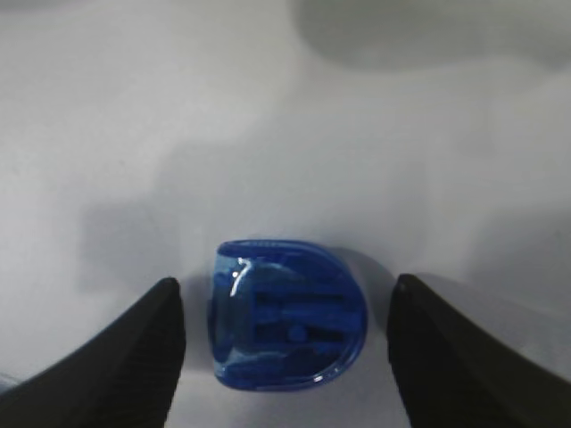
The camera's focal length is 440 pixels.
Tell me whether point (465, 407) is closer to the camera than the tabletop at (268, 133). Return a boolean. true
Depth reading at the blue pencil sharpener at (288, 325)? I need it in centimetres. about 11.1 cm
How far is the tabletop at (268, 133) from the blue pencil sharpener at (288, 325)? I need it in centimetres. about 5.4 cm
What is the distance between the camera and point (168, 284)? I need it in centimetres. about 11.2 cm
Estimate the real-world distance between point (168, 284) and point (289, 325). I need it in centimetres. about 3.3 cm
What depth would a depth sensor at the camera report for point (289, 325)? I need it in centimetres. about 11.1 cm
